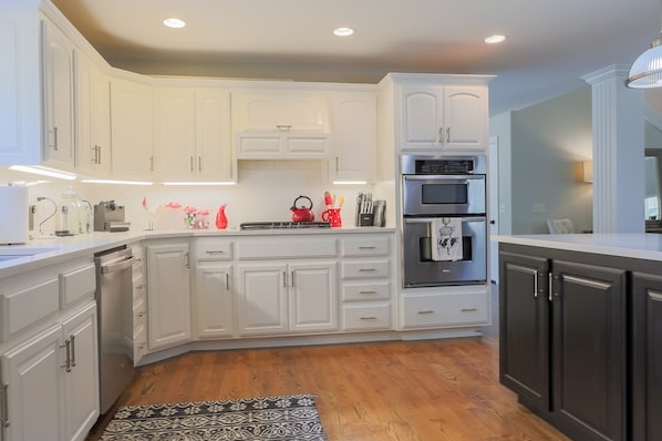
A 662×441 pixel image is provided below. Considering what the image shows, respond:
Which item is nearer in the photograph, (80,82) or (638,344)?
(638,344)

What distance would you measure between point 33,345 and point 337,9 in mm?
2527

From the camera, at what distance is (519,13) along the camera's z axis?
3112 mm

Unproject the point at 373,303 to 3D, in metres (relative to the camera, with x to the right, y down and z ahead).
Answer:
(0.35, 0.68, 3.74)

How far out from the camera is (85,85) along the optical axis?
296cm

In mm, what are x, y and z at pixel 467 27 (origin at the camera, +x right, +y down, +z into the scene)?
(995, -1407, 3326)

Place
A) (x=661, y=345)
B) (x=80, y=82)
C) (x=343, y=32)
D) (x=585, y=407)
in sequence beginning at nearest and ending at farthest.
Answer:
1. (x=661, y=345)
2. (x=585, y=407)
3. (x=80, y=82)
4. (x=343, y=32)

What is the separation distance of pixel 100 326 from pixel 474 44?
335 cm

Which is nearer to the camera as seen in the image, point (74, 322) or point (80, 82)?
point (74, 322)

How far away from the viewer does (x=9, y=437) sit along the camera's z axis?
1324mm

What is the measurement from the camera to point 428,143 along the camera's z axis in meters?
3.82

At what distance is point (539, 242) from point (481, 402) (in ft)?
3.18

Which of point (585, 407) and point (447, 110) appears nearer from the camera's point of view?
point (585, 407)

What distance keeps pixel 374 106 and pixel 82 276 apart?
2.84 metres

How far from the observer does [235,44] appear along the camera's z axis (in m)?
3.59

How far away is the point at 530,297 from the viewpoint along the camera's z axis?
7.50 feet

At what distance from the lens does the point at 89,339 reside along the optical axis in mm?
2043

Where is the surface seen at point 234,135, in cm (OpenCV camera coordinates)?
(-80, -70, 378)

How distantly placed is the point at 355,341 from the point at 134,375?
1.70 m

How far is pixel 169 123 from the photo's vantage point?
12.3ft

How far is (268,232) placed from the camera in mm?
3543

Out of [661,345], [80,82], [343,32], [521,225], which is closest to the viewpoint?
[661,345]

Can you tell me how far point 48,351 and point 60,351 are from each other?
109 mm
